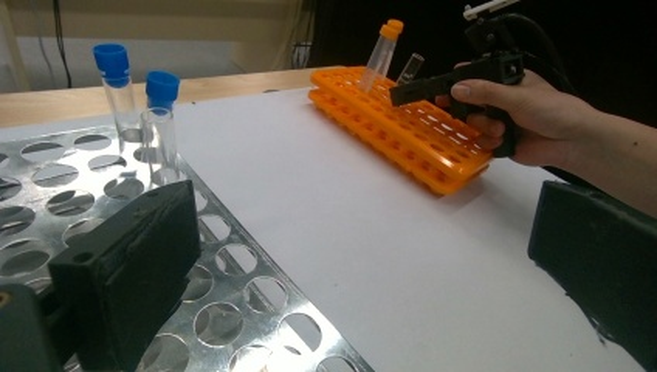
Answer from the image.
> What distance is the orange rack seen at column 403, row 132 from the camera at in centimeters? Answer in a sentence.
The orange rack seen at column 403, row 132 is at a depth of 38.2 cm.
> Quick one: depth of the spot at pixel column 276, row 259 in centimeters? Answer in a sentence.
From where the picture was taken, the spot at pixel column 276, row 259 is about 25.6 cm away.
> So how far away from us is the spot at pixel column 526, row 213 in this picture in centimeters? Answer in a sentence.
The spot at pixel column 526, row 213 lies at roughly 40.7 cm from the camera.
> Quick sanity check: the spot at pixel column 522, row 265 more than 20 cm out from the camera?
yes
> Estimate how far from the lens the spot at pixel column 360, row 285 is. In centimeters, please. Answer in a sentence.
The estimated depth of the spot at pixel column 360, row 285 from the camera is 25.8 cm.
